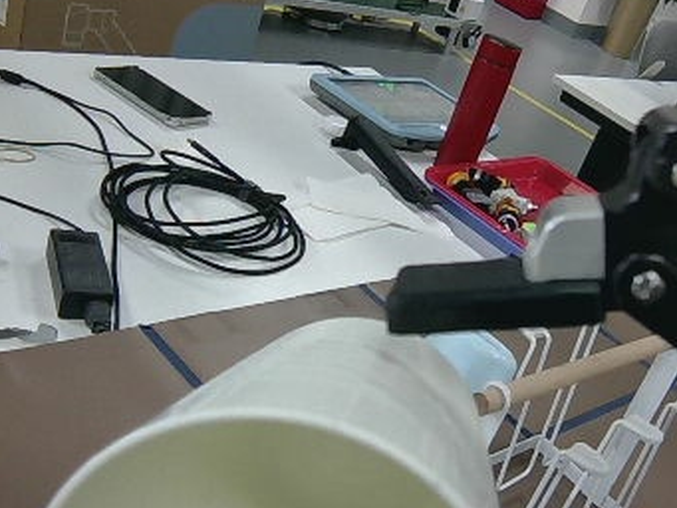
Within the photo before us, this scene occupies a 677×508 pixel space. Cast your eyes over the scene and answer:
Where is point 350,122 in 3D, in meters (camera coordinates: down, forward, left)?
(-0.199, 1.396, -0.019)

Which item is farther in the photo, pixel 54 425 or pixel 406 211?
pixel 406 211

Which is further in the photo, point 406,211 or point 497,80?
point 497,80

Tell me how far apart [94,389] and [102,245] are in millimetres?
325

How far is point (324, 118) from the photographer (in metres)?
1.470

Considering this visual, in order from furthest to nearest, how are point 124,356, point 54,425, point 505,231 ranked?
point 505,231, point 124,356, point 54,425

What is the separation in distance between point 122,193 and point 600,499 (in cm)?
62.1

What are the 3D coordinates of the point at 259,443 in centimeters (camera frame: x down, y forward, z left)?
(4.3, 21.4, 1.8)

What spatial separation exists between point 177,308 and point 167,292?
0.026 metres

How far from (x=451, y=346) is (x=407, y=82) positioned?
1.151 m

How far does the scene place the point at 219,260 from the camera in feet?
3.346

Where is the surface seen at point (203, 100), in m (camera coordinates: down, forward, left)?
(-0.225, 1.380, 0.195)

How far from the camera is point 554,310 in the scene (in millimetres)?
157

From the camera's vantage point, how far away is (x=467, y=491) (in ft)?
0.478

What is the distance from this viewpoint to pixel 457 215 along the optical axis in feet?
4.191

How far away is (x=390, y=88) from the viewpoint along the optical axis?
5.266ft

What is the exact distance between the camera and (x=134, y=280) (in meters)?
0.940

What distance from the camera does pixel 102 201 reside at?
1.043 meters

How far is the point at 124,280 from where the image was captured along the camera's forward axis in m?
0.936

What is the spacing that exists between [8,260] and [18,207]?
0.331ft

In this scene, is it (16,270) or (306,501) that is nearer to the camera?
(306,501)

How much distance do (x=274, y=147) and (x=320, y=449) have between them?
1118 mm

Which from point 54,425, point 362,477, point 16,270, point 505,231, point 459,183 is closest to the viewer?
point 362,477
